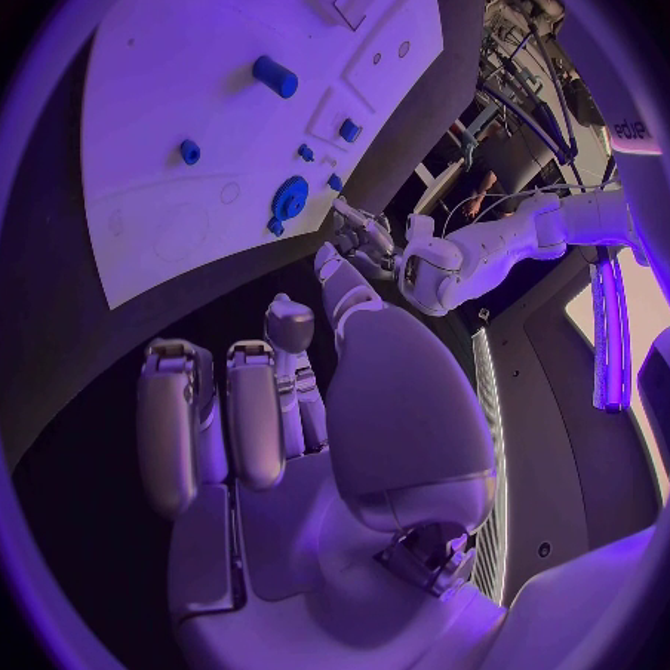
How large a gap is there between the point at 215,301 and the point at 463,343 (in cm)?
223.6

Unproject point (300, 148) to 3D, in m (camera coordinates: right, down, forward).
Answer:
(-0.043, -0.182, 0.201)

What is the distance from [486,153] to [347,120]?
1.631m

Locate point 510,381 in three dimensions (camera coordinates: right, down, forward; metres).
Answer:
(1.462, 0.313, 1.254)

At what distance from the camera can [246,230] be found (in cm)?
24.2

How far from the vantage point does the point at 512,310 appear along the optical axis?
70.25 inches

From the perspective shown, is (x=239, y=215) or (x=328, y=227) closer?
(x=239, y=215)

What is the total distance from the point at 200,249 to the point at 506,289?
2795 millimetres

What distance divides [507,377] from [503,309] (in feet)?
3.256

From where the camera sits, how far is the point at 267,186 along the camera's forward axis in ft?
0.695

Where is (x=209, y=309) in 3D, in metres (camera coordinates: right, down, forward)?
(-0.219, -0.036, 0.307)

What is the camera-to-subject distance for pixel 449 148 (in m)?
1.302

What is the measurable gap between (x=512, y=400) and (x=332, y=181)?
5.646 feet

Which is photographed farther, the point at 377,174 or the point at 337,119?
the point at 377,174

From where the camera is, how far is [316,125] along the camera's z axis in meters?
0.180

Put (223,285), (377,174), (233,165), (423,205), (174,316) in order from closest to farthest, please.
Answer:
(233,165)
(174,316)
(223,285)
(377,174)
(423,205)

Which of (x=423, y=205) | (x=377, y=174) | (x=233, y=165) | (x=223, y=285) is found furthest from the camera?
(x=423, y=205)

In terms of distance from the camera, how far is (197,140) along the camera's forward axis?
0.099 m

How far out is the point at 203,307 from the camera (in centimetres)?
29.5

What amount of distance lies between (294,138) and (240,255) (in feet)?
0.525

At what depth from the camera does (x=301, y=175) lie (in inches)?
9.65

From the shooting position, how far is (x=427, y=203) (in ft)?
4.522

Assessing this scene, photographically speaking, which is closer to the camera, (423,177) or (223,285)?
(223,285)
